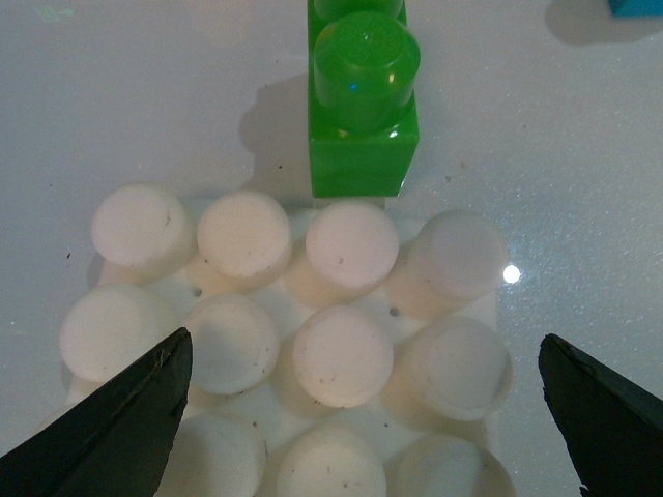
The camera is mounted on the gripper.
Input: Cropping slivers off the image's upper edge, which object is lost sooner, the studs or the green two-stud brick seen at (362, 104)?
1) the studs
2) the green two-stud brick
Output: 2
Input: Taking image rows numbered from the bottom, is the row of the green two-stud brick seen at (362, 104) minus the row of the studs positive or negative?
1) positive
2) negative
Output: 1
